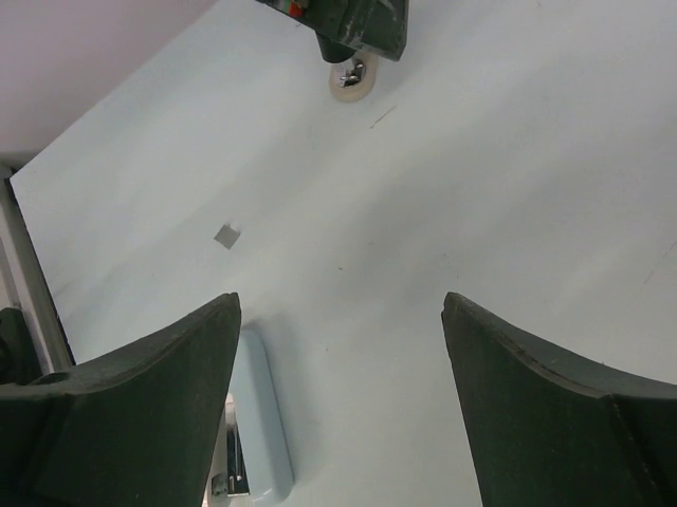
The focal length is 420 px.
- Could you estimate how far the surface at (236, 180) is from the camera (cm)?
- 34.3 cm
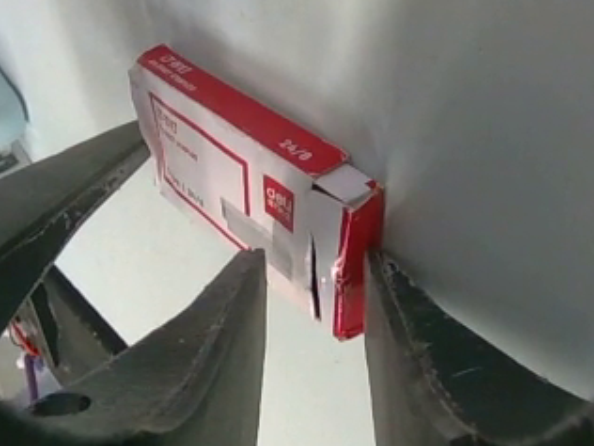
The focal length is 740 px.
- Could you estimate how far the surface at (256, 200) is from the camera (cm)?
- 15.5 cm
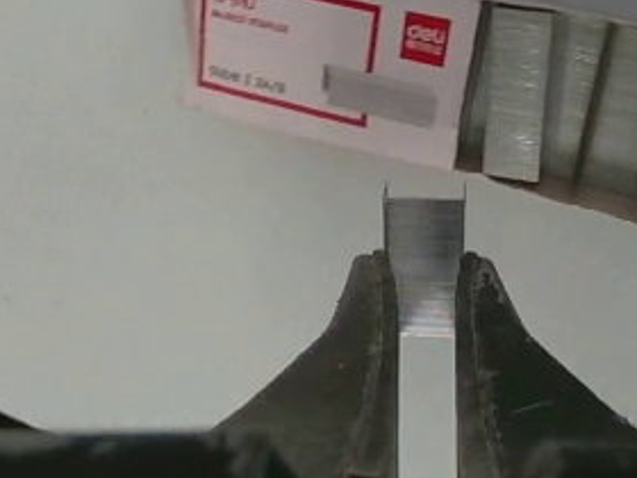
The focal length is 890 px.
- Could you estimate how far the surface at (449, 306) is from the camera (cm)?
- 12.1 cm
